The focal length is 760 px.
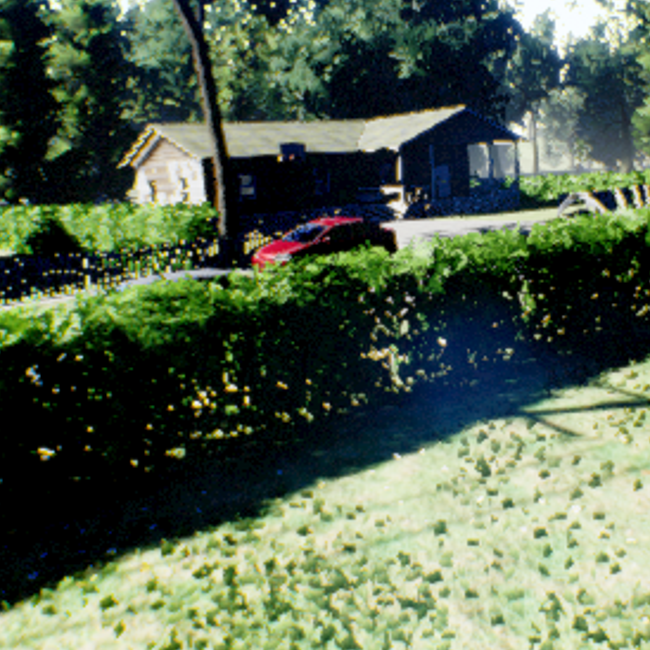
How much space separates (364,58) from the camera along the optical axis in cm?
6292

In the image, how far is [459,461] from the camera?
325 inches

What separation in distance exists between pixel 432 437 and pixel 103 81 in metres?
75.6

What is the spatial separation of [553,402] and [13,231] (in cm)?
4152

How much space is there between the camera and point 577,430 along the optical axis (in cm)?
863

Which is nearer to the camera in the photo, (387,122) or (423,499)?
(423,499)

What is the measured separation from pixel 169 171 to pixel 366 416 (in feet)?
132

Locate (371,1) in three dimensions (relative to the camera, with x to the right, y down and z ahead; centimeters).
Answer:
(425, -2908, 6620)

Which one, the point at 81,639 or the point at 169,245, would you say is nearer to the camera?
the point at 81,639

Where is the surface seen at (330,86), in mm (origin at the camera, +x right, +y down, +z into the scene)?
(732, -20401, 64175)

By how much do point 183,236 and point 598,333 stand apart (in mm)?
16979

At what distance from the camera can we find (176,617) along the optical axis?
610 cm

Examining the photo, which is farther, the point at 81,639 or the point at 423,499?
the point at 423,499

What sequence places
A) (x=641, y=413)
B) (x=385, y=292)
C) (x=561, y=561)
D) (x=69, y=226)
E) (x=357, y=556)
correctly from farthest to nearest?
(x=69, y=226) → (x=385, y=292) → (x=641, y=413) → (x=357, y=556) → (x=561, y=561)

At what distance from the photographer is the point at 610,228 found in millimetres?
12443

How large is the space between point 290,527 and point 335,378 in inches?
99.5

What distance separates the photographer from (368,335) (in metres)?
9.74

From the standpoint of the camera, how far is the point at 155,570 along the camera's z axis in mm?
6944

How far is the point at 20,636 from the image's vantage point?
6.28 metres

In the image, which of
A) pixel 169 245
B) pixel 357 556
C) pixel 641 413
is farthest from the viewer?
pixel 169 245

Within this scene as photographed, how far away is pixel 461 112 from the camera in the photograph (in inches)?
1812

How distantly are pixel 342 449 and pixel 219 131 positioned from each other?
21.9m

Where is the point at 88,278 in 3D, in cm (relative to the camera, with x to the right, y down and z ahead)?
(-704, -156, 2536)
